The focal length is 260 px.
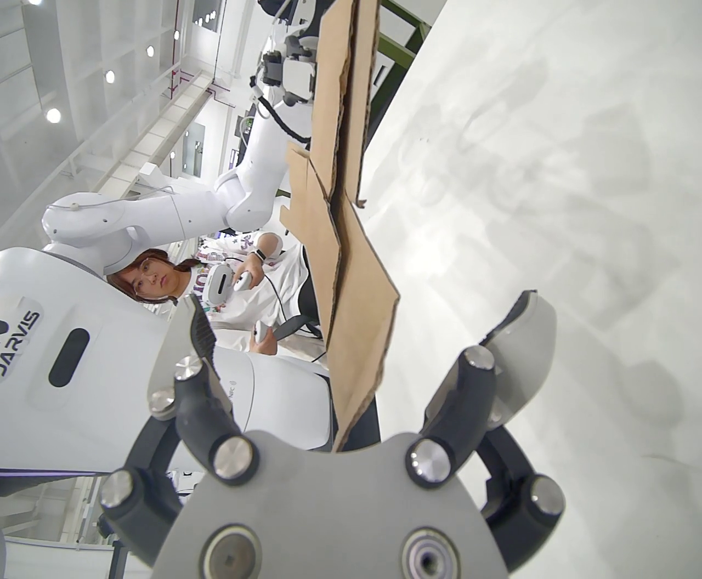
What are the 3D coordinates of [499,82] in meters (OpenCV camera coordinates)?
(0.184, -0.224, 0.285)

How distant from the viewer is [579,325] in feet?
0.583

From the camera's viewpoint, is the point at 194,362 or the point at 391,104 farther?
the point at 391,104

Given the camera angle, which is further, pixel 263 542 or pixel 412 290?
pixel 412 290

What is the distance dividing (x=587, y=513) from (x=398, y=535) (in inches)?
8.26

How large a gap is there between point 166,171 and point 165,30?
3011 mm

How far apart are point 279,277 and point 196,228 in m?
0.503

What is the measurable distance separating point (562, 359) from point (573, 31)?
0.966 feet

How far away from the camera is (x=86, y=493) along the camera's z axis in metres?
3.301

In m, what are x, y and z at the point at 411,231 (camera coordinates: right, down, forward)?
(0.106, -0.068, 0.398)

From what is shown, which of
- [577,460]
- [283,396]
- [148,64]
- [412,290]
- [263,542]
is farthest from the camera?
[148,64]

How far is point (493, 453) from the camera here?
0.071 m

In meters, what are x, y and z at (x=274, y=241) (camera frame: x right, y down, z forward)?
(-0.261, -0.132, 1.014)

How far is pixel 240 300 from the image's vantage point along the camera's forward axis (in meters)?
0.979

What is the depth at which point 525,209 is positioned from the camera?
0.235m

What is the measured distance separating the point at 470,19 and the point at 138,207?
24.30 inches

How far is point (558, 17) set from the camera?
223 mm

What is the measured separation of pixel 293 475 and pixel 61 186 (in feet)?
20.845

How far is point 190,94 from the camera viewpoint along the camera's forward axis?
18.663ft

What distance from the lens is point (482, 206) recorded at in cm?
28.3

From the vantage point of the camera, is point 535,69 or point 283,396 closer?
point 535,69

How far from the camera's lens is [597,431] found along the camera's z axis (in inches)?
6.03

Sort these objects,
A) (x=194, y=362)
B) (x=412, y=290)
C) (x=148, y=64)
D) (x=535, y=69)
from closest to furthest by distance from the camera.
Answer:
(x=194, y=362) < (x=535, y=69) < (x=412, y=290) < (x=148, y=64)
